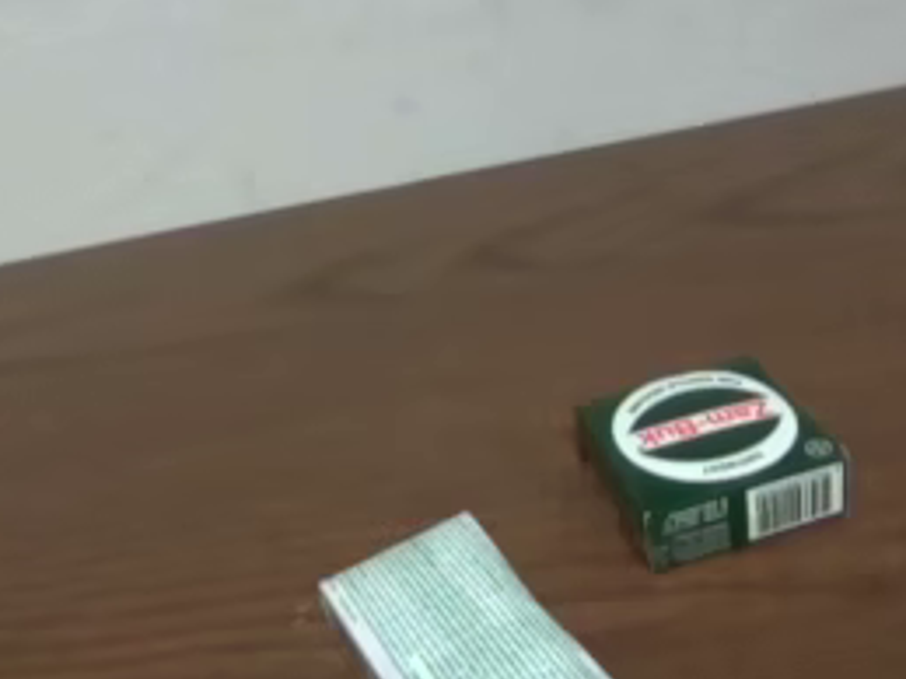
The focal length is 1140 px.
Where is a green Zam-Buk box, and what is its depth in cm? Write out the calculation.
Location: (722, 463)
Endpoints: (612, 491), (819, 425)
Size in pixels = √((819 - 612)² + (491 - 425)²) = 217 px
True size ≈ 6.5 cm
Depth = focal length × true size / size in pixels = 1140 × 6.5 / 217 = 34.1 cm
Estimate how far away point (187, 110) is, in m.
0.588
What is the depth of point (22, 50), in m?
0.569
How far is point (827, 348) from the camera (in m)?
0.416
